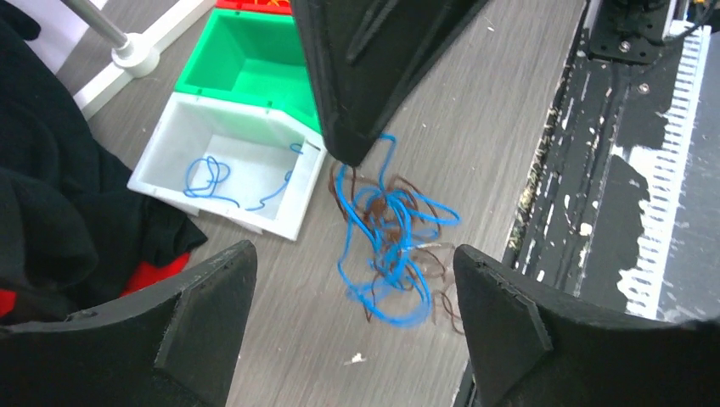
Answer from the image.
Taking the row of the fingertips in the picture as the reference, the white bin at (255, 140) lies above it.
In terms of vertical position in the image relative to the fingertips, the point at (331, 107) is further up.
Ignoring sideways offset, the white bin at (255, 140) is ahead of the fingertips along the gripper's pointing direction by 0.27 metres.
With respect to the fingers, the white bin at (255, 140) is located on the left.
